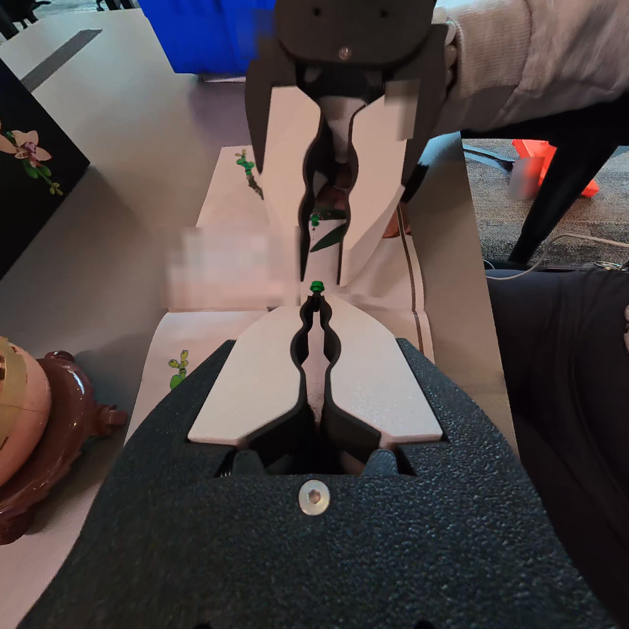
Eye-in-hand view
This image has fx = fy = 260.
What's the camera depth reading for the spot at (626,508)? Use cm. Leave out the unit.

19.9

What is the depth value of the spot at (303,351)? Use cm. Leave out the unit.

10.3

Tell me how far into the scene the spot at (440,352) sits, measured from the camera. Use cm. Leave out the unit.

16.0

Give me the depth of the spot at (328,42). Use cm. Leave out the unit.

12.1

